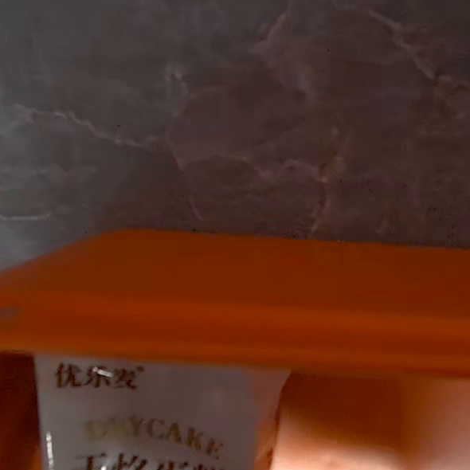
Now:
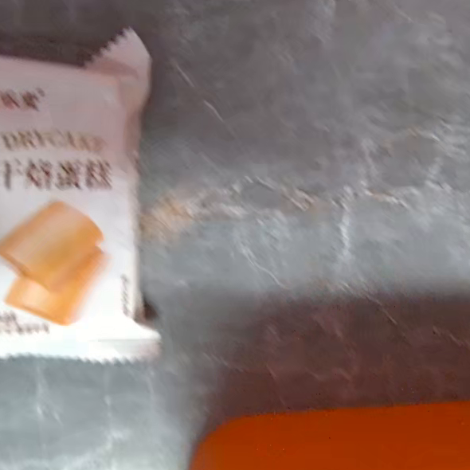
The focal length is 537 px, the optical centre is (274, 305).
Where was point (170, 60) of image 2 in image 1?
out of view
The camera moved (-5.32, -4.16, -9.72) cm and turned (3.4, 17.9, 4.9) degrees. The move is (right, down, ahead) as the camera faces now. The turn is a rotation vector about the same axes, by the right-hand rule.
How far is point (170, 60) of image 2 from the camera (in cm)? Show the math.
Same point in image 1: out of view, so can't triangulate
Estimated depth ≈ 16.8 cm
